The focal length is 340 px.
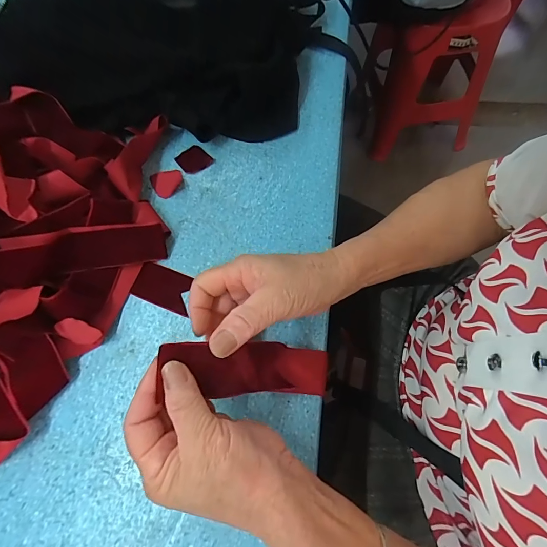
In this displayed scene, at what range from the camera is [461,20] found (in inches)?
29.09

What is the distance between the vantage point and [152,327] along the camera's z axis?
35.1 cm

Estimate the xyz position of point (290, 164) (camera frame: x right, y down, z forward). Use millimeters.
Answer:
(21, -128, 391)

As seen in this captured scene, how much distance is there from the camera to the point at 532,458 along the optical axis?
0.634 ft

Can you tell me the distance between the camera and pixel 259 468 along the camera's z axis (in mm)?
216

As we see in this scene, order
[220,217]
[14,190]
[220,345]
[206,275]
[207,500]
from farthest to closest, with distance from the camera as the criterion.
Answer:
[220,217] > [14,190] > [206,275] > [220,345] > [207,500]

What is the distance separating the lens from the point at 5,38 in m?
0.394

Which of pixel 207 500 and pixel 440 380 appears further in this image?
pixel 440 380

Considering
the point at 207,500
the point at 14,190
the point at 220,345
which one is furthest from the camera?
the point at 14,190

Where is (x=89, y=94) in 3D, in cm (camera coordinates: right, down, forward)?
(-20.1, -20.0, 39.1)

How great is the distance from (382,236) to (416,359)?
0.169 m

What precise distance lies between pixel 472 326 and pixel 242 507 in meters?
0.207

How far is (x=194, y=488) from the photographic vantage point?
0.701 feet

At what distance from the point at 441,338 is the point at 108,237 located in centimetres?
34.0

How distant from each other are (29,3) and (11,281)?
0.948ft

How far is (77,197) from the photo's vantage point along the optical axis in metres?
0.339

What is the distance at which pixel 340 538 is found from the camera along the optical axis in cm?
23.1

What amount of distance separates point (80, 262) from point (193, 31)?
0.261 meters

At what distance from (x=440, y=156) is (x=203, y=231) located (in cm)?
128.8

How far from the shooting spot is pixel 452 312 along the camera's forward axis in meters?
0.346

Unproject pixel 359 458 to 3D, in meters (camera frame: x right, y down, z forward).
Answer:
(0.100, 0.207, 0.398)

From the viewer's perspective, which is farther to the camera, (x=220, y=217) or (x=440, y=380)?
(x=220, y=217)

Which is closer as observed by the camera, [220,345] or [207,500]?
[207,500]
